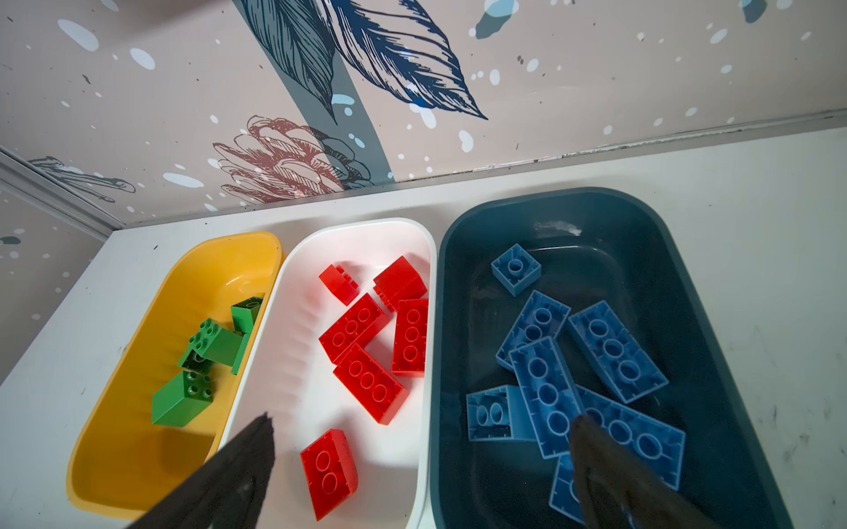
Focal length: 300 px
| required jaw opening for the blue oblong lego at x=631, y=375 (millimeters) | 36 |
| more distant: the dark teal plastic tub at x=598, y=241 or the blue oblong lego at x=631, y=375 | dark teal plastic tub |
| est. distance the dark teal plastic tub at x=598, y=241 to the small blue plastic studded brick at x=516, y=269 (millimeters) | 75 |
